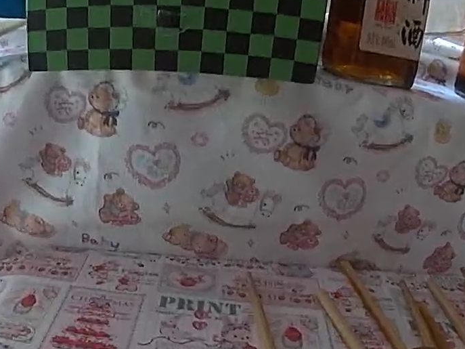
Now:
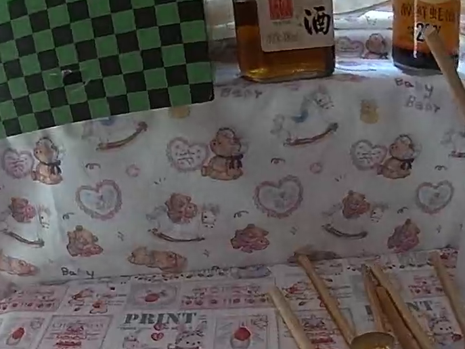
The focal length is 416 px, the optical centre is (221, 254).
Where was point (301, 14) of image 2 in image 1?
[401, 23]
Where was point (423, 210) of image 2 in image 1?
[462, 236]
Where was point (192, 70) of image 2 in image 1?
[301, 47]
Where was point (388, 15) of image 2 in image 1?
[452, 46]
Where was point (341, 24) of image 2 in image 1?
hidden
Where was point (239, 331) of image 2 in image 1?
[290, 330]
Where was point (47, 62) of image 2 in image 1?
out of view
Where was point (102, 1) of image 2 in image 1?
out of view
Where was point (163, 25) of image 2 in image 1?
out of view
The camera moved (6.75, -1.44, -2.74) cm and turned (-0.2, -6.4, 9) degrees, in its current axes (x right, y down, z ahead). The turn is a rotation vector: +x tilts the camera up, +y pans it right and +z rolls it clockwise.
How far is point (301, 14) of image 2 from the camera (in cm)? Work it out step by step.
Match in image 1: (401, 23)
Lens distortion: too large to triangulate
Depth by eye ≈ 24.8 cm
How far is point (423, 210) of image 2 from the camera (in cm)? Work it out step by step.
Match in image 1: (462, 236)
Lens distortion: too large to triangulate
Depth by eye ≈ 31.4 cm
